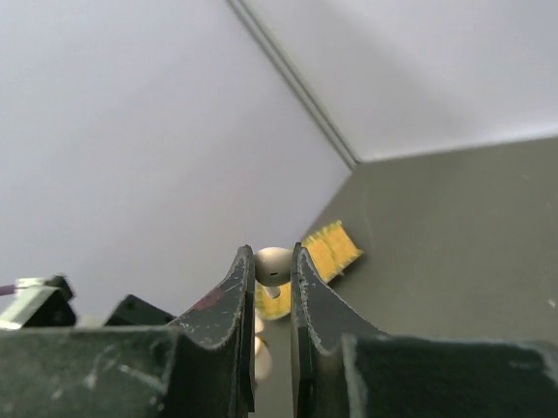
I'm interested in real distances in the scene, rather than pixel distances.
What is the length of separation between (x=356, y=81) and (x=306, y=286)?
0.76 meters

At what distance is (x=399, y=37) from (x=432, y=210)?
1.017 ft

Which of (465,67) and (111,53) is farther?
(111,53)

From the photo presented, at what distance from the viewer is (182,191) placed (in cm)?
76.1

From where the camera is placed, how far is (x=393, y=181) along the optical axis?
2.571 feet

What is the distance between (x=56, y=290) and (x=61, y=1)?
1.983ft

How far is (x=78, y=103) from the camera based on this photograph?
665 mm

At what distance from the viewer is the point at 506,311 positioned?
418 mm

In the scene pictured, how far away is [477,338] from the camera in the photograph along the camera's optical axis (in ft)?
1.37

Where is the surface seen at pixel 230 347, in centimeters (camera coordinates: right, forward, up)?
(-0.8, 6.1, -2.2)

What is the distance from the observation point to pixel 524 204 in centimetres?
51.3

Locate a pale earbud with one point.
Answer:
(273,265)

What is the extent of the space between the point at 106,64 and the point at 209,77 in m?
0.20

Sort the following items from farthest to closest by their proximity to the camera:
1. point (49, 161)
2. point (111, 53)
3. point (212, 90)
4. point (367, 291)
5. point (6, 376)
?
point (212, 90), point (111, 53), point (49, 161), point (367, 291), point (6, 376)

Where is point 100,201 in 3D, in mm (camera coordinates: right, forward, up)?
(-319, 682, 14)

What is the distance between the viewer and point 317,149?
0.94 meters

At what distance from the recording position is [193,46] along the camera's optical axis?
2.545ft

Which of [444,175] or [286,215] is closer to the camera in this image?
[444,175]
